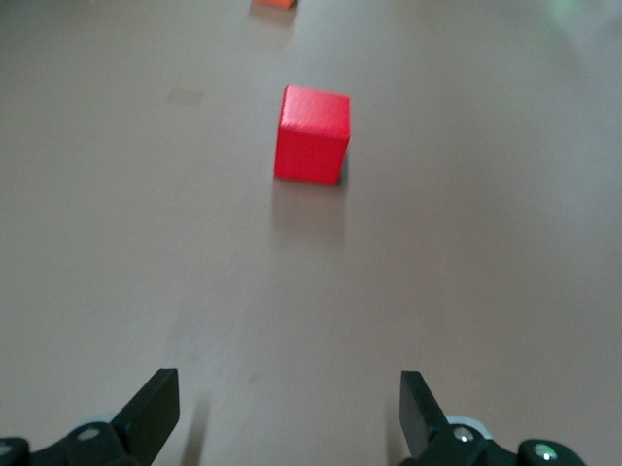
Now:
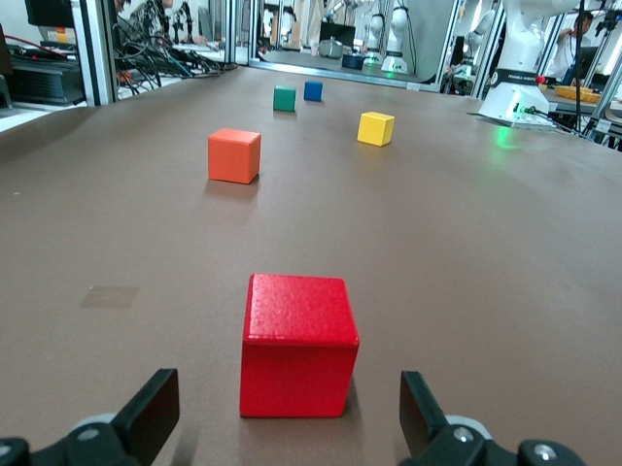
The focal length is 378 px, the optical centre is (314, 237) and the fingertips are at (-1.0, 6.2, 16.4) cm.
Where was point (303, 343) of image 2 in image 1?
[314, 133]
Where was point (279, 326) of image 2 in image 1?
[300, 121]
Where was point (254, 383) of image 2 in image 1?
[283, 155]
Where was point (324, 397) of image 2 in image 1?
[325, 170]
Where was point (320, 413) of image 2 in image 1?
[322, 181]
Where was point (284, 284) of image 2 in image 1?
[307, 95]
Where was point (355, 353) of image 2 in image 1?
[346, 144]
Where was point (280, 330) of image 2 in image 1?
[300, 123]
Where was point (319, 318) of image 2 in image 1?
[327, 119]
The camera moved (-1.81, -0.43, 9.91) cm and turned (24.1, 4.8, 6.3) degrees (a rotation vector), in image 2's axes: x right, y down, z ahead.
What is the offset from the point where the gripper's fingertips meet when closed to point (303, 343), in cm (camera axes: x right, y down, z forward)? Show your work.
Match in image 1: (314, 133)
Lens distortion: small
Corrected for the turn = (314, 133) rotated by (-24.1, -4.8, -6.3) degrees = (280, 297)
Disparity in y = 297 - 343 = -46 px
Pixels from centre = 297 - 237 = 60 px
Depth = (focal length * move down - pixels from centre * move ahead) / disparity = (378 * (-0.43) - 60 * 9.91) / (-46) = (-162.54 - 594.6) / (-46) = -757.14 / (-46) = 16.5 cm
Right of the camera = (x - centre x) * depth / focal length = (303 - 314) * 16.5 / 378 = -0.5 cm
Down from the camera = (y - centre y) * depth / focal length = (343 - 237) * 16.5 / 378 = 4.6 cm
From the fingertips = (right, down, depth) - fingertips = (-0.5, 4.6, 16.5) - (-1.0, 6.2, 16.4) = (0.5, -1.6, 0.1) cm
If I closed now, would that point be between the fingertips? maybe
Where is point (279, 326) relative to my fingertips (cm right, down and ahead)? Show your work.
Match in image 1: (300, 121)
Lens distortion: small
Corrected for the turn = (300, 121) rotated by (-24.1, -4.8, -6.3) degrees = (265, 287)
Disparity in y = 287 - 326 = -39 px
Pixels from centre = 287 - 237 = 50 px
Depth = (focal length * move down - pixels from centre * move ahead) / disparity = (378 * (-0.43) - 50 * 9.91) / (-39) = (-162.54 - 495.5) / (-39) = -658.04 / (-39) = 16.9 cm
Right of the camera = (x - centre x) * depth / focal length = (279 - 314) * 16.9 / 378 = -1.6 cm
Down from the camera = (y - centre y) * depth / focal length = (326 - 237) * 16.9 / 378 = 4.0 cm
From the fingertips = (right, down, depth) - fingertips = (-1.6, 4.0, 16.9) - (-1.0, 6.2, 16.4) = (-0.6, -2.2, 0.5) cm
If I closed now, would that point be between the fingertips? no
